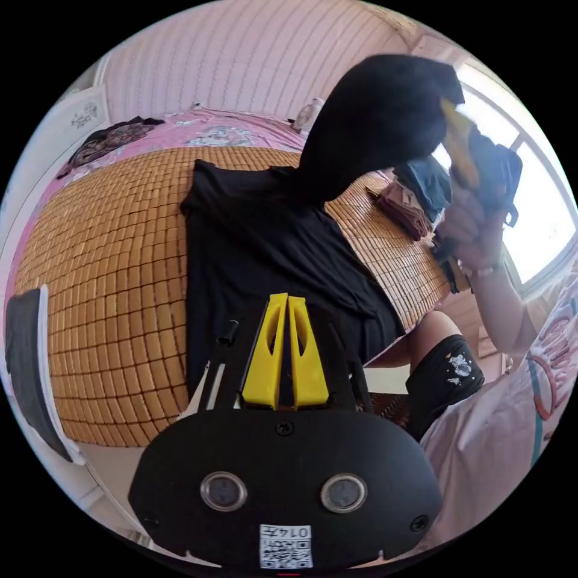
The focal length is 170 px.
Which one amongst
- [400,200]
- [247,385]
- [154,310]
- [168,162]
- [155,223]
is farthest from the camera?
[400,200]

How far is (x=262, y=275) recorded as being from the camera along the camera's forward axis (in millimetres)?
246

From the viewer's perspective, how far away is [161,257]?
20.3 cm

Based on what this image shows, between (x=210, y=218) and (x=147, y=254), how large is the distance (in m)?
0.116

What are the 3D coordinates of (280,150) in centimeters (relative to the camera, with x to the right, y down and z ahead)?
(-3.9, -54.8, 50.8)

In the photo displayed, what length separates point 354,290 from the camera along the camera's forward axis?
29.1cm

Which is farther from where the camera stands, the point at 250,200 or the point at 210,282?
the point at 250,200

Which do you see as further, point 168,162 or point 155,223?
point 168,162

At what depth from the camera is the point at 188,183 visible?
28.5 centimetres

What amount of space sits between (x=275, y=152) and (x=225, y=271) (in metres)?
0.551

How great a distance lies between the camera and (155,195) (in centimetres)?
24.5

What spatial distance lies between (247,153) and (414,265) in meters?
0.650

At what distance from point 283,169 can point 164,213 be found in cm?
33.1

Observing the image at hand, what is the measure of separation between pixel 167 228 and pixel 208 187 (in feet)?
0.362

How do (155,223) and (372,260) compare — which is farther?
(372,260)

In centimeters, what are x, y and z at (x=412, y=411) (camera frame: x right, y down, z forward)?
(24.6, 23.7, 24.0)

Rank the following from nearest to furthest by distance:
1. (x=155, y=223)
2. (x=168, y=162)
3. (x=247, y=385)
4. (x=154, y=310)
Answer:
(x=247, y=385)
(x=154, y=310)
(x=155, y=223)
(x=168, y=162)

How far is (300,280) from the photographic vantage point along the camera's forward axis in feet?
0.857

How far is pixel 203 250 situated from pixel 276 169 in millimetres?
334

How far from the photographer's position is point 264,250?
0.835ft

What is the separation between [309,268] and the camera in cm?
27.3

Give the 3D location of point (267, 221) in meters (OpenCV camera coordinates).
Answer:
(-0.041, -0.127, 0.280)

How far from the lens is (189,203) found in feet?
0.787
